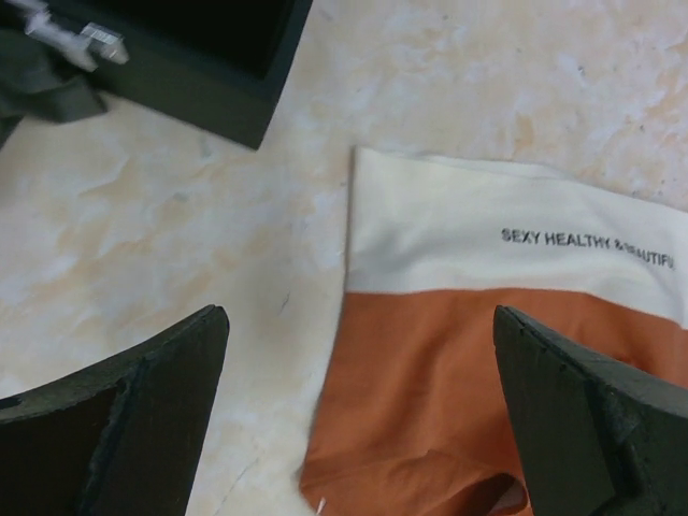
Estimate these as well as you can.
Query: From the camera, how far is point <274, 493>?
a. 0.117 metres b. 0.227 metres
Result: b
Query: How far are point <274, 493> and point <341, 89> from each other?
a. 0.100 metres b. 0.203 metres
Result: b
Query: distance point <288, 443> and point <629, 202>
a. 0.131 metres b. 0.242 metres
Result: b
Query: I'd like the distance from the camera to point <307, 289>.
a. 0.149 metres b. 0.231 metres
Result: b
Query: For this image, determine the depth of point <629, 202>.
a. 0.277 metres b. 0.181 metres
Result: a
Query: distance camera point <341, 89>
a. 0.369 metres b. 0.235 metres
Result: b
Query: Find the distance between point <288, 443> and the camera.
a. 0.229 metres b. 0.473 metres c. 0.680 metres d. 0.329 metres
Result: a
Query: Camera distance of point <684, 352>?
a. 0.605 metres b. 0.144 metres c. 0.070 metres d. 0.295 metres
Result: d
